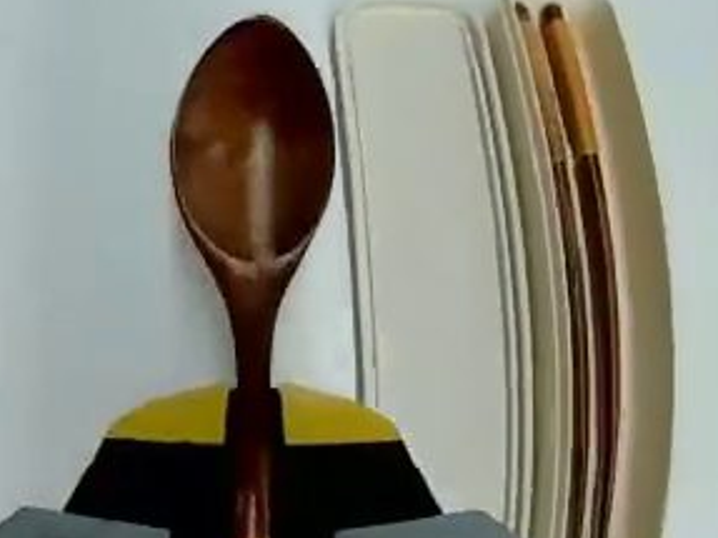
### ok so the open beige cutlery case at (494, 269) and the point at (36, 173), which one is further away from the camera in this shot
That's the open beige cutlery case at (494, 269).

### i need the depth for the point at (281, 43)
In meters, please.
Around 0.118 meters.

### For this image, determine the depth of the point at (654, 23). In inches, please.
The depth is 8.2 inches.

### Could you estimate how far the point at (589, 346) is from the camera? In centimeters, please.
Estimated at 17.7 centimeters.

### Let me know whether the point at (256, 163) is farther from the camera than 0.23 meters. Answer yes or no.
no

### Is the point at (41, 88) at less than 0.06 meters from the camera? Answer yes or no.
no

